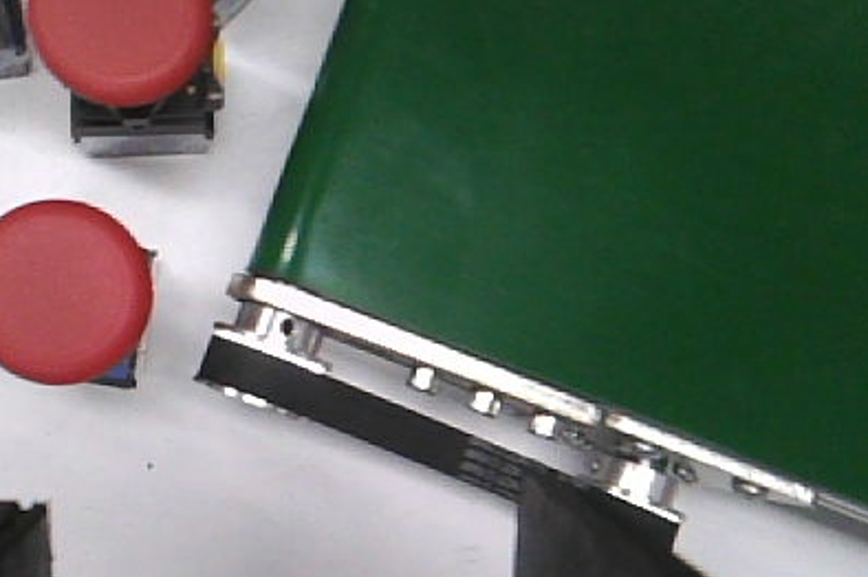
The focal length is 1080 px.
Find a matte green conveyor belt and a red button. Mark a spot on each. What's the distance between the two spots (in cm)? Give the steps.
Matte green conveyor belt: pixel (639, 144), depth ≈ 23.4 cm
Red button: pixel (56, 278), depth ≈ 21.8 cm
Gap across the image ≈ 12.6 cm
Depth gap = 23.4 - 21.8 = 1.6 cm
Total distance = sqrt(gap across the image^2 + depth gap^2) = sqrt(12.6^2 + 1.6^2) = 12.7 cm
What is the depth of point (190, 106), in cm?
26.2
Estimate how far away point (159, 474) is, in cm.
29.2
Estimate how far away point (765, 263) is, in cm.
23.3
